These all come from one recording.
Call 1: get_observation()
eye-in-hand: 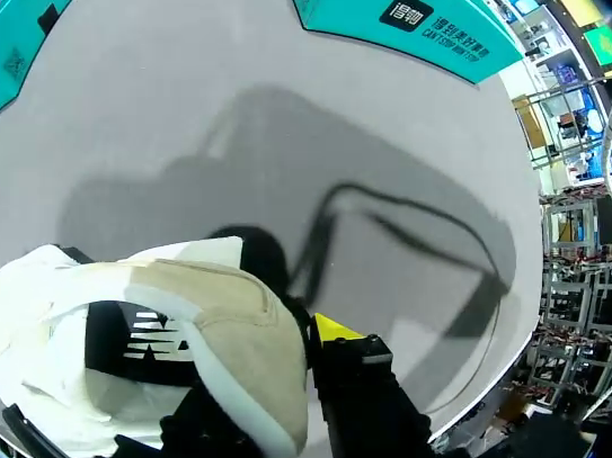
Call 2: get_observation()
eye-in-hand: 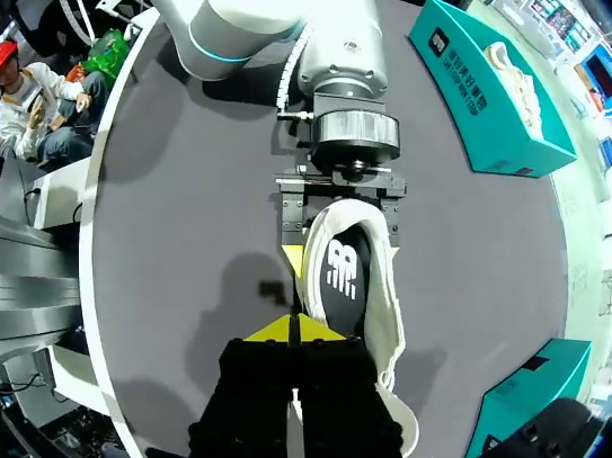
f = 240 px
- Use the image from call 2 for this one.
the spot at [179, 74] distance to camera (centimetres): 31.7
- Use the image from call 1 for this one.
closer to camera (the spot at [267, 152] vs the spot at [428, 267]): spot at [267, 152]
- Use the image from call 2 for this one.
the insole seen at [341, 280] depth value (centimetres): 23.5
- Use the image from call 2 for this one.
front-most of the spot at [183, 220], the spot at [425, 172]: spot at [183, 220]
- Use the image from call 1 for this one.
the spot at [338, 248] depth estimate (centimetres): 20.3
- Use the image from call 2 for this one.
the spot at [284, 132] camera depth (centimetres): 30.8
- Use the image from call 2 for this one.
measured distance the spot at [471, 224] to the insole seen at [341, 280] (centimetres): 24.7
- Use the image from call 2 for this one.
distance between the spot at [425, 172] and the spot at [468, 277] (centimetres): 17.1
